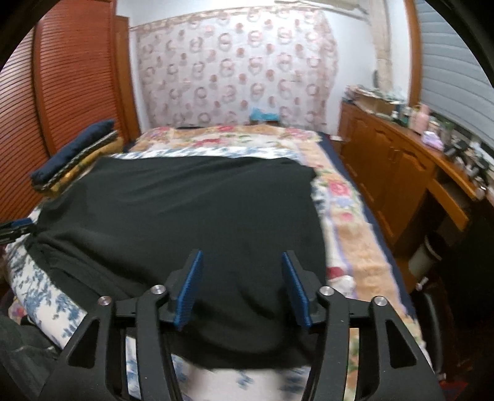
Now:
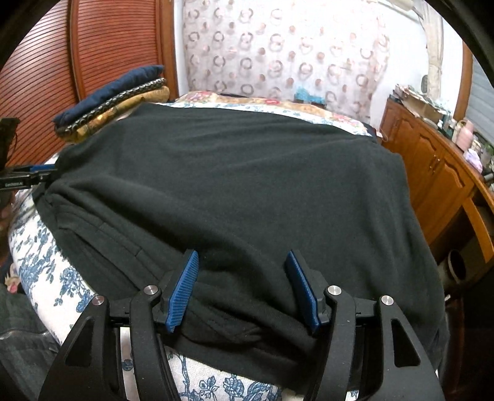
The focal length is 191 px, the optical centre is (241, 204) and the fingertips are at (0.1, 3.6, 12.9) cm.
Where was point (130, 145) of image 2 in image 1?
[93, 200]
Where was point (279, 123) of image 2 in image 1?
[202, 165]
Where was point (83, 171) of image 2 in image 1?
[60, 224]
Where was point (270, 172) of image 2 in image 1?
[194, 210]
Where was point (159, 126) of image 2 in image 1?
[112, 181]
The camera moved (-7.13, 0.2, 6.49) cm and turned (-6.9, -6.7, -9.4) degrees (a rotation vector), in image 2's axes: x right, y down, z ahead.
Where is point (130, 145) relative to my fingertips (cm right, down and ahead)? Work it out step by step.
In image 1: (93, 200)
Lens distortion: too large to triangulate
Depth by eye ≈ 22.3 cm
Right of the camera ≈ -15.4 cm
Down from the camera ≈ -8.2 cm
From the fingertips = (right, down, depth) - fingertips = (-15.4, -8.2, 22.3) - (0.1, 3.6, 12.9) = (-15.5, -11.8, 9.4) cm
Between the fingers? no
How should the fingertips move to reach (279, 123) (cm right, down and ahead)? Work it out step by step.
In image 1: (202, 165)
Lens distortion: too large to triangulate
Depth by eye ≈ 26.0 cm
Right of the camera ≈ 5.6 cm
Down from the camera ≈ -12.0 cm
From the fingertips = (right, down, depth) - fingertips = (5.6, -12.0, 26.0) - (0.1, 3.6, 12.9) = (5.5, -15.6, 13.1) cm
Between the fingers? no
